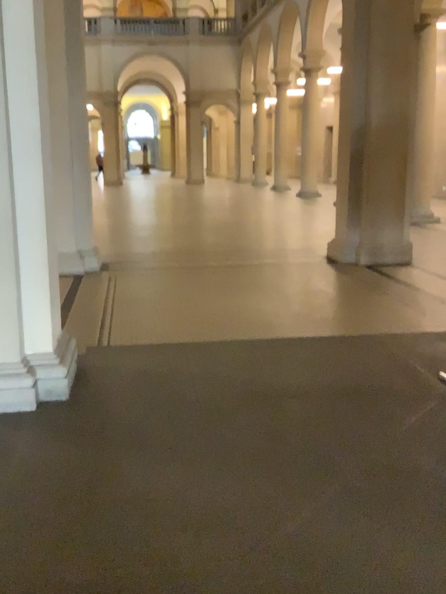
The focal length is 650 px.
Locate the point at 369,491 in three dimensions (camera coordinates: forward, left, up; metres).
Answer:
(3.05, -0.66, -0.89)

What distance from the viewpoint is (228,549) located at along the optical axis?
2607 millimetres

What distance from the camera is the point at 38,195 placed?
405cm

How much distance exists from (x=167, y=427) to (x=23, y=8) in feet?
8.53

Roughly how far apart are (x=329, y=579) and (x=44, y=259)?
2686mm

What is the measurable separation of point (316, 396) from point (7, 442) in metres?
1.89

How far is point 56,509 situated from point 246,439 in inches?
44.4

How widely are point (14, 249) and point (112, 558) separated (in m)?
2.11

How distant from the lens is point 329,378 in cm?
451

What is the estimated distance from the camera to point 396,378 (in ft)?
14.8

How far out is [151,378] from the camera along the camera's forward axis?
14.8ft

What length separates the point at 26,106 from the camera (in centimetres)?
382

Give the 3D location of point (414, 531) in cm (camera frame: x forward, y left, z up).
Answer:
(273, -78, -95)

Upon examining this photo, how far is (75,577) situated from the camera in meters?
2.43

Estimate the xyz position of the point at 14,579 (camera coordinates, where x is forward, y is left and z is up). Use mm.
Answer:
(2401, 765, -1036)

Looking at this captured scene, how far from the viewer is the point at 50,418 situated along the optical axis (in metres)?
3.84

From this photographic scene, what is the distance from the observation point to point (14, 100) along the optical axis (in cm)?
376

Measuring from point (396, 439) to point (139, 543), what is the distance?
1.60 meters
